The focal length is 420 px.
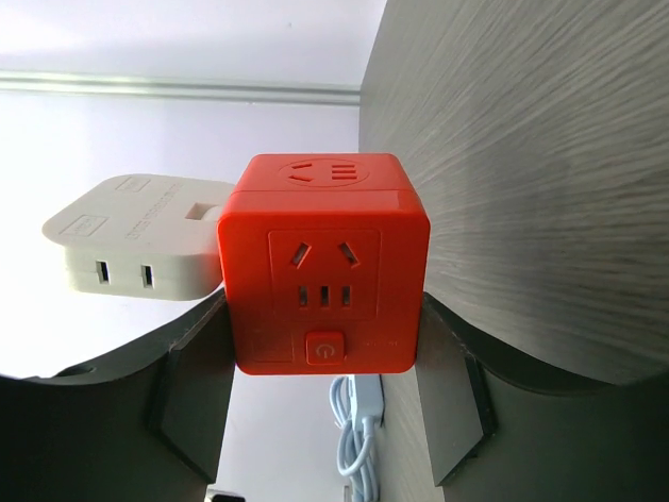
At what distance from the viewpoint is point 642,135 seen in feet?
0.290

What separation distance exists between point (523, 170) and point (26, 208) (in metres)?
0.860

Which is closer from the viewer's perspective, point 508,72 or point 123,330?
point 508,72

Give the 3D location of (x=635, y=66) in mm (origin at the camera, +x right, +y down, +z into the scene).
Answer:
(66, -41, 91)

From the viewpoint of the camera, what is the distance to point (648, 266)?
8.6 cm

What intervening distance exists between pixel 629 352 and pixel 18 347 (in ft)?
3.049

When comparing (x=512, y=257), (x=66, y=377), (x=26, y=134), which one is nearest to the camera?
(x=66, y=377)

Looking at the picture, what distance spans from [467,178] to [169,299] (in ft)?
0.459

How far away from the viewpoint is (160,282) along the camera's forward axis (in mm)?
122

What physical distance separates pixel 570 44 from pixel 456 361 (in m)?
0.093

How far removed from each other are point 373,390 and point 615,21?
0.363 metres

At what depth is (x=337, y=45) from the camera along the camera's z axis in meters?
0.554

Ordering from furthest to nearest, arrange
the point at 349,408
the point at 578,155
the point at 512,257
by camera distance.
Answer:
the point at 349,408 → the point at 512,257 → the point at 578,155

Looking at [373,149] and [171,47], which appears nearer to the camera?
[373,149]

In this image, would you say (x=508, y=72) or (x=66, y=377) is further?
(x=508, y=72)

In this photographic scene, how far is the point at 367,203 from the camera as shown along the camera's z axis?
11.7 cm

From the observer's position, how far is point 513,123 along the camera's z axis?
0.487 ft

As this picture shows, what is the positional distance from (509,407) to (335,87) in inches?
28.12

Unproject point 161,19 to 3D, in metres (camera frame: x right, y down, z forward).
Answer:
(-0.212, -0.283, 0.505)

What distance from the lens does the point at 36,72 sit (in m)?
0.707

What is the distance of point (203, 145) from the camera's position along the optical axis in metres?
0.744

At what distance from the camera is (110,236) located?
12.5 centimetres

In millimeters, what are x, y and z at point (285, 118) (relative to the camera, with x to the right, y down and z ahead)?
(-88, -237, 746)
